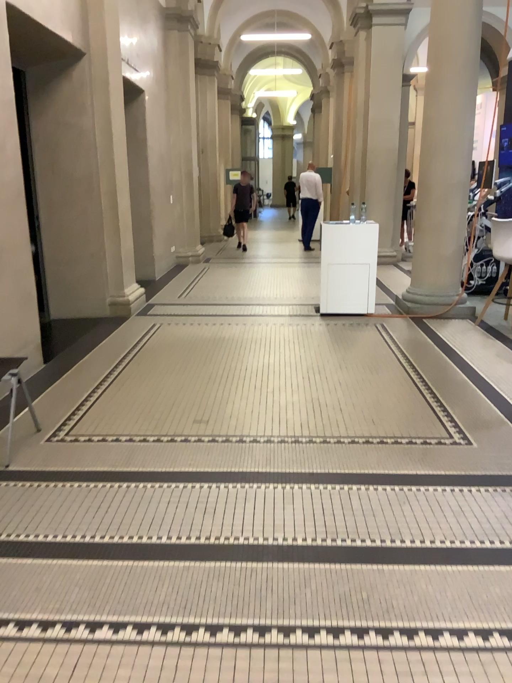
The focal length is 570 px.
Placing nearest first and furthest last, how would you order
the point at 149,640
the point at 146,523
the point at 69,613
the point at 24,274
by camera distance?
the point at 149,640
the point at 69,613
the point at 146,523
the point at 24,274

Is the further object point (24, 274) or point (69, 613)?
point (24, 274)

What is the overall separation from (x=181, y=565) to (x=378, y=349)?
3.19 metres

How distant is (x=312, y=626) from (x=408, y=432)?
1690mm

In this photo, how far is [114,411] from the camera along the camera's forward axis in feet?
12.2

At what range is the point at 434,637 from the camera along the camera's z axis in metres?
1.84

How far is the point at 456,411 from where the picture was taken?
3.67 metres

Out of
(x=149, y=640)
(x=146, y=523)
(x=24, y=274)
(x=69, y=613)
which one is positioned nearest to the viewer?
(x=149, y=640)

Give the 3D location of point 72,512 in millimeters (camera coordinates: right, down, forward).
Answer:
(-823, 802, 2570)

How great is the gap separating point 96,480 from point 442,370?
2795mm

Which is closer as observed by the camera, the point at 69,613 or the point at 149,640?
the point at 149,640

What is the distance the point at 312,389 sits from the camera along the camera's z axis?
4086 mm

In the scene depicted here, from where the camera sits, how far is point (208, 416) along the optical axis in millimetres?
3639

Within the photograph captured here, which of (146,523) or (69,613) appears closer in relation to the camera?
(69,613)

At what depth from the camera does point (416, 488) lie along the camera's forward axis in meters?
2.76

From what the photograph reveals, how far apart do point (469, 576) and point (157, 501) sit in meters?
1.37

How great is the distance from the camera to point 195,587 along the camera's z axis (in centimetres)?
209

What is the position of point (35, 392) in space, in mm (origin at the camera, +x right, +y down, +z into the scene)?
(-1587, 419, 4113)

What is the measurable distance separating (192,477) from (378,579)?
1.09 m

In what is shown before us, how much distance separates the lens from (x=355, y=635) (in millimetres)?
1850

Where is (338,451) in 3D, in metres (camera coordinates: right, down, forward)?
(0.46, 0.64, 3.14)

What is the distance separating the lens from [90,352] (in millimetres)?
4980

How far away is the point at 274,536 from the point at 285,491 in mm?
370
